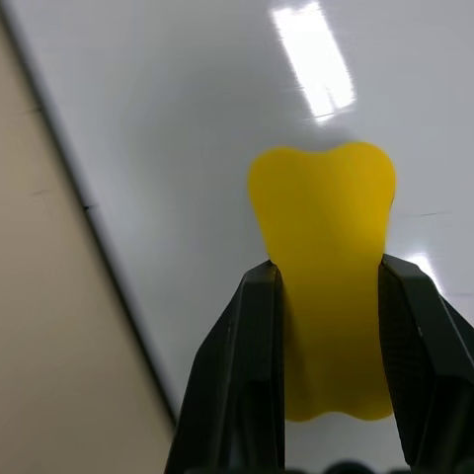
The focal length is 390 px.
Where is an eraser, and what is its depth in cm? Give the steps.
Location: (320, 226)
Edges: (321, 152), (325, 413)
Span in the image = √((325 - 321)² + (413 - 152)²) = 261 px
Real span ≈ 6.0 cm
Depth = focal length · real span / span in the image = 390 · 6.0 / 261 = 9.0 cm
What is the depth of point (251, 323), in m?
0.069
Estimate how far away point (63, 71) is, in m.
0.110
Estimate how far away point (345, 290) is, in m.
0.089
